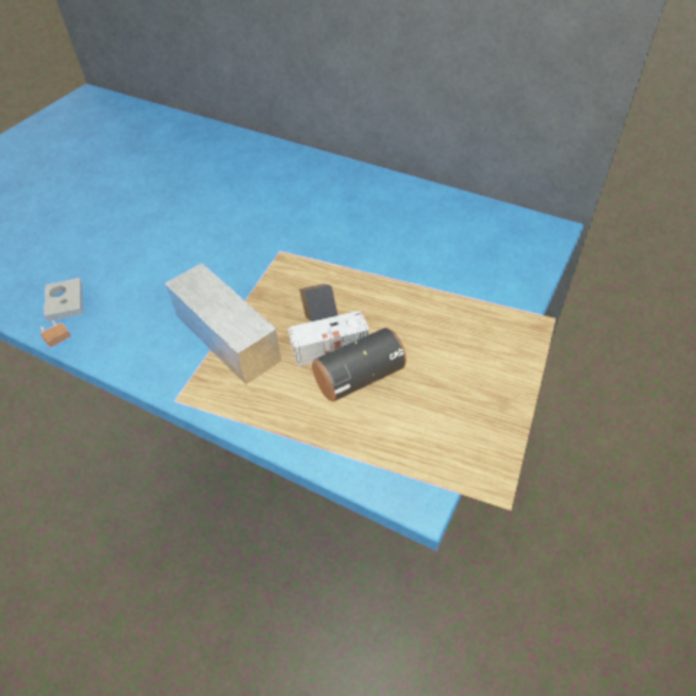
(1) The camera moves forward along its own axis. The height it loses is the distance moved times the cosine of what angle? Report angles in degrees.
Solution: 41 deg
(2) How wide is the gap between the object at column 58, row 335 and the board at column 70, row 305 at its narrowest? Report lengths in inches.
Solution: 0.4 inches
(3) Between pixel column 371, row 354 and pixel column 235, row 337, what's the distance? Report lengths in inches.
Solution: 7.5 inches
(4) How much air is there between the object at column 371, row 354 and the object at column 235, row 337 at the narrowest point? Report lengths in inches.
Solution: 2.4 inches
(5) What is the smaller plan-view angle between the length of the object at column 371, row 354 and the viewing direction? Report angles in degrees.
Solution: 63 deg
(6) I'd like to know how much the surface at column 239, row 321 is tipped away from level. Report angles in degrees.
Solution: 0 deg
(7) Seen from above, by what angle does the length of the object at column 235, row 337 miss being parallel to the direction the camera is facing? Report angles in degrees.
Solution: 39 deg
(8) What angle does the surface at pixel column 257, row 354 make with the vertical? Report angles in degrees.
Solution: 0 deg
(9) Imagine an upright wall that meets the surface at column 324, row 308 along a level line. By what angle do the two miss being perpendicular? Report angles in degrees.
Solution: 51 deg
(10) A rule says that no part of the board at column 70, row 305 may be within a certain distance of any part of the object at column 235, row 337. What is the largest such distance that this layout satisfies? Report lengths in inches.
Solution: 6.0 inches
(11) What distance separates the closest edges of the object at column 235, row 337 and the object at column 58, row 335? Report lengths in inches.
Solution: 6.3 inches
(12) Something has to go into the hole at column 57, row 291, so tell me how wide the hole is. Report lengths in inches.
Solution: 1.1 inches
